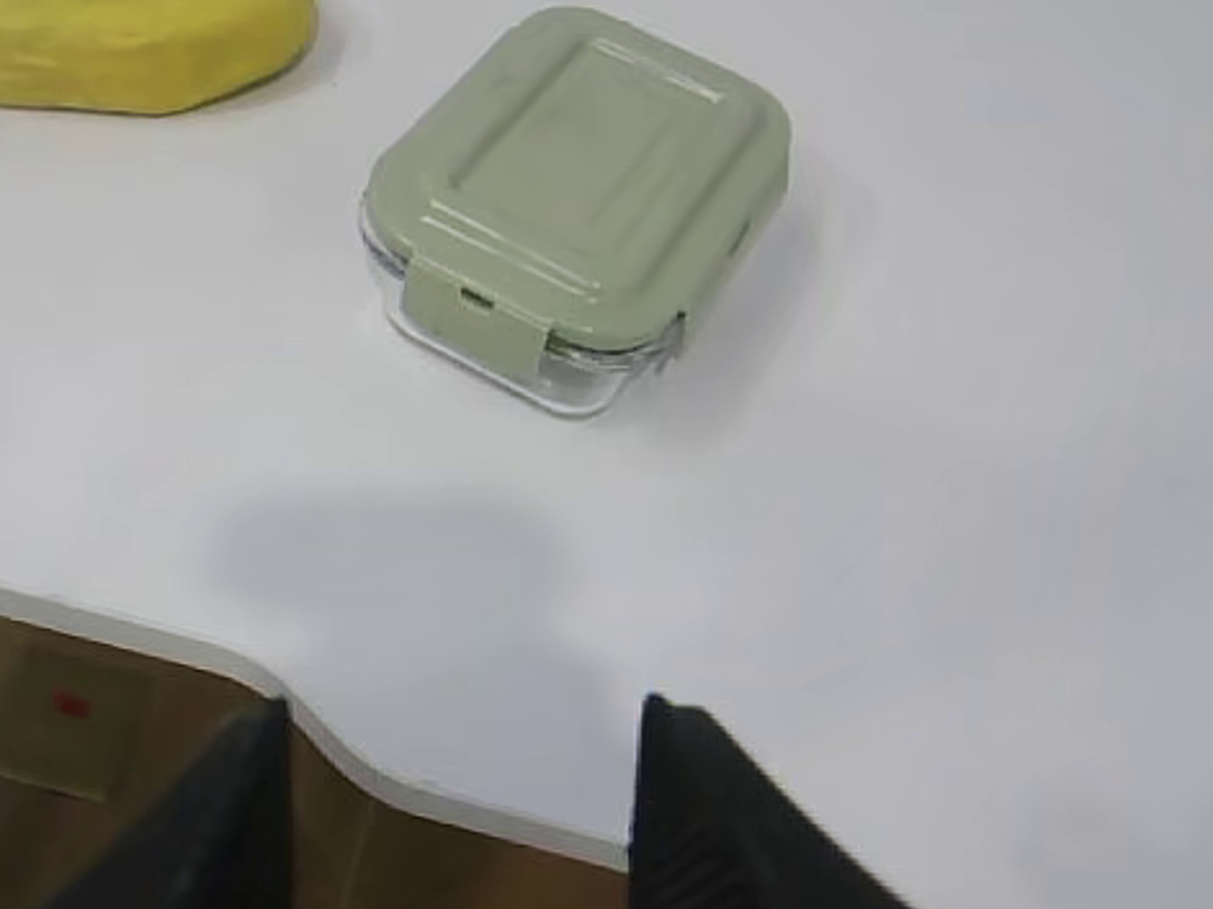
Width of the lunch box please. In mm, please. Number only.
108
